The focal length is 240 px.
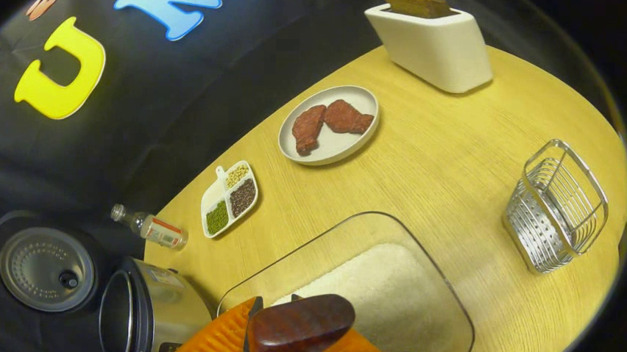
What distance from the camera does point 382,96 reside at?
429 mm

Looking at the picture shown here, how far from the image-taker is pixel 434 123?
33.2 centimetres

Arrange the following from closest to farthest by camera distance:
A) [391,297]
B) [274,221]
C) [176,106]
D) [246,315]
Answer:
[246,315], [391,297], [274,221], [176,106]

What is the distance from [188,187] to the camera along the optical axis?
0.64m

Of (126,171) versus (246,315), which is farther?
(126,171)

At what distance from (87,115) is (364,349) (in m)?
0.79

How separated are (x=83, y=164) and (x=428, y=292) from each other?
2.915ft

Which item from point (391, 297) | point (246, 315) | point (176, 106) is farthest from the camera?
point (176, 106)

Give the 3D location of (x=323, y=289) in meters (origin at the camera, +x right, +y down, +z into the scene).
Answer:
(0.016, 0.155, 0.258)

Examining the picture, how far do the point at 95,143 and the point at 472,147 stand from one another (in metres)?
0.88

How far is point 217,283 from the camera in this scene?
0.36m

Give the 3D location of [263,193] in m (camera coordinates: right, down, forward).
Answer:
(-0.096, 0.038, 0.444)

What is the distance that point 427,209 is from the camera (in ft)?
0.87

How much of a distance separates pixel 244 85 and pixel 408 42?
1.490 feet

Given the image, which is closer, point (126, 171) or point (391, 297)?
point (391, 297)

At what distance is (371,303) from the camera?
21.8 cm

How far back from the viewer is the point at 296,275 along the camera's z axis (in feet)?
0.97

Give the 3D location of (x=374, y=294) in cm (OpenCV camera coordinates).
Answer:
(7.2, 14.4, 22.4)

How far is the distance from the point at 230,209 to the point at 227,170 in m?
0.14

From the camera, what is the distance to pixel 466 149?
27.8 cm

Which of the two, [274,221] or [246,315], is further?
[274,221]

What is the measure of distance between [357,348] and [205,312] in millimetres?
293

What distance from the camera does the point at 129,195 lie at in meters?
0.59
